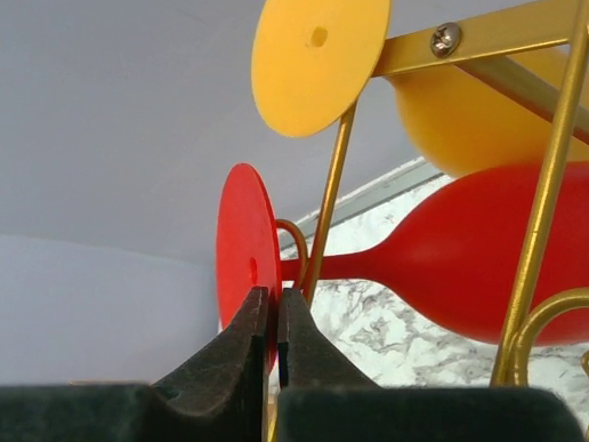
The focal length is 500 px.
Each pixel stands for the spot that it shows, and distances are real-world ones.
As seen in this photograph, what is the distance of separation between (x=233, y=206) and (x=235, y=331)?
7.6 cm

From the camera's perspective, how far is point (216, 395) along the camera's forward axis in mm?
71

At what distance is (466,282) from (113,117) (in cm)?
45.6

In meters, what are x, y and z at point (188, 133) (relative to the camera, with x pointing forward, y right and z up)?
(0.552, -0.117, 0.097)

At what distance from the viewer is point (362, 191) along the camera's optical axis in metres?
0.69

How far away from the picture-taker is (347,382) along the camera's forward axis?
78 mm

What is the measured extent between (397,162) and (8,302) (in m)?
0.68

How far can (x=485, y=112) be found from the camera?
7.25 inches

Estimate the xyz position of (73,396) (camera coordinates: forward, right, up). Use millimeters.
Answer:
(33, -15, -12)

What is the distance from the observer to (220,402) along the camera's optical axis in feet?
0.21

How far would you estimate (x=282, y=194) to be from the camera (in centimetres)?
72.4

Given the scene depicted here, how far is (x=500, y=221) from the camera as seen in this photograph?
0.507 ft

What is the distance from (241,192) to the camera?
167 millimetres

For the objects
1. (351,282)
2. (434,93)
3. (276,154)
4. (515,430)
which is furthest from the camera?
(351,282)

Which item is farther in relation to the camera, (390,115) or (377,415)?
(390,115)

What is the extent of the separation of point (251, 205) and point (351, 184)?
0.55 meters

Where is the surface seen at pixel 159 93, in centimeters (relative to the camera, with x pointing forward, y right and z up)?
(48.4, -13.1, 12.4)

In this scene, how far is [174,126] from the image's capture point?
21.32 inches

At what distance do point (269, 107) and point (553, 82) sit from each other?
97 millimetres

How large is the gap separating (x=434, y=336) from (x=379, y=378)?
0.10m

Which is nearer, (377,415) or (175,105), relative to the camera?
(377,415)

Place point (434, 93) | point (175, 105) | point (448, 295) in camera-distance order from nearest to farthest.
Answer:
point (448, 295)
point (434, 93)
point (175, 105)

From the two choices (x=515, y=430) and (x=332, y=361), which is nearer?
(x=515, y=430)
